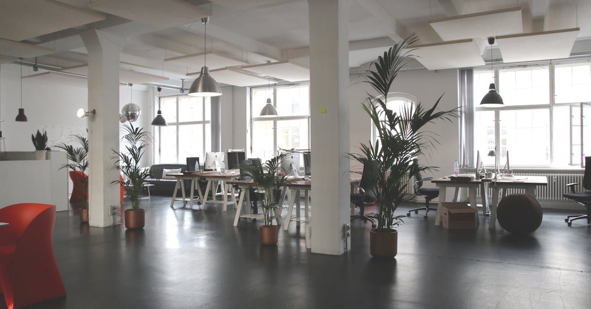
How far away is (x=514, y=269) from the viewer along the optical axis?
4.48 metres

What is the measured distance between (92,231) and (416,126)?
511 cm

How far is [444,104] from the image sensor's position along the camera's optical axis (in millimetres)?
9992

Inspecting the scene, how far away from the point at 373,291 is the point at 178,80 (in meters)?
11.1

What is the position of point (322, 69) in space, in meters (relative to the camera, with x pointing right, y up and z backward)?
(0.32, 1.00, -5.15)

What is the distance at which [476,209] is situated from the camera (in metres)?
6.77

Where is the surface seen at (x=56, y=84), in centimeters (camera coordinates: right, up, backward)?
(-610, 180, -1120)

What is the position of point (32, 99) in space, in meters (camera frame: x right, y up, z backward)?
(-6.66, 1.39, -11.10)

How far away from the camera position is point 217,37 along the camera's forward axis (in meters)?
8.03

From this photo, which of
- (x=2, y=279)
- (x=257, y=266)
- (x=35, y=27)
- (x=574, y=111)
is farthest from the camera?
(x=574, y=111)

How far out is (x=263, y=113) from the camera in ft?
35.6

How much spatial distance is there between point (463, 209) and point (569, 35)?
9.93 feet

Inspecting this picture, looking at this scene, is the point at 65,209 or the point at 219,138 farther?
the point at 219,138

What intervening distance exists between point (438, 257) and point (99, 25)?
20.0 ft

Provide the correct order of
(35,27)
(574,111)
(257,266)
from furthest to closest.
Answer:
(574,111), (35,27), (257,266)

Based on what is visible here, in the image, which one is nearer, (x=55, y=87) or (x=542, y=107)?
(x=542, y=107)

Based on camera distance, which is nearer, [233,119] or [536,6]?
[536,6]

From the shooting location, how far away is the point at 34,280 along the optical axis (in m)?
3.62

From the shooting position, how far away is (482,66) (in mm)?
9695

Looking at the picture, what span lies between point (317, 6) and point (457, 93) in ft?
19.1

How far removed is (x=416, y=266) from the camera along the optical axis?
183 inches

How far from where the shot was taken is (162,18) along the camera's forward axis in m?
5.69

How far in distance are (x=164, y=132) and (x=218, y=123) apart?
8.47 ft
